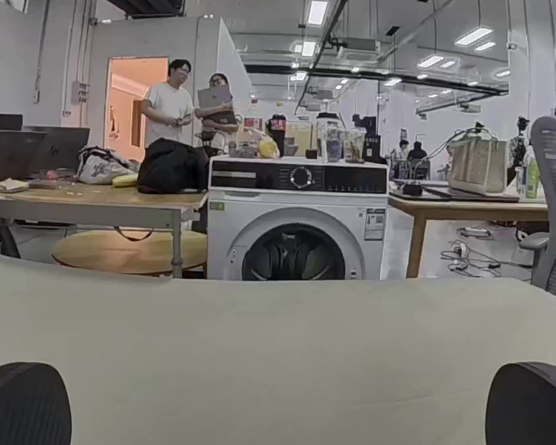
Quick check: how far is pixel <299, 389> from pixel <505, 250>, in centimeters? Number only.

369.2

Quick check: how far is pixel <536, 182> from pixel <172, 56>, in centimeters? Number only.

581.0

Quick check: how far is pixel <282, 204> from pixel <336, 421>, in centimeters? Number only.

82.3

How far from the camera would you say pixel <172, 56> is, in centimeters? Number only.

561.6

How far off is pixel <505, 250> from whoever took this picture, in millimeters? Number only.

3354

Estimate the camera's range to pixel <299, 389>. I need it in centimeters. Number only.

46.2

